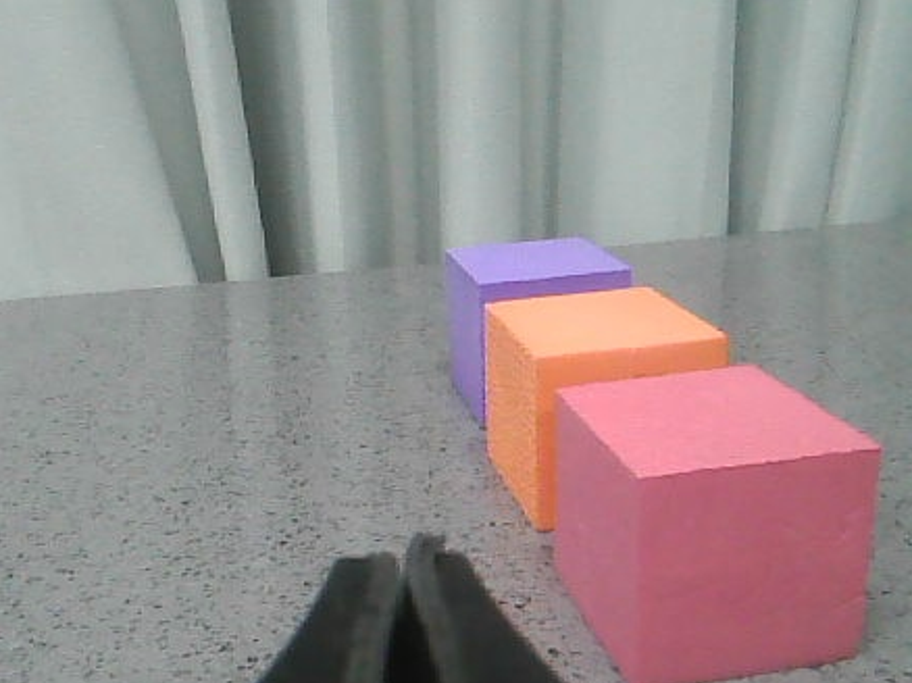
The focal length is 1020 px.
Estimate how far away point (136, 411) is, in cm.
44.4
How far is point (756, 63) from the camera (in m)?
0.666
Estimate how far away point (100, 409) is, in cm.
44.9
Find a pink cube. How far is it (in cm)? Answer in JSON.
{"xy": [717, 498], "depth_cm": 23.4}
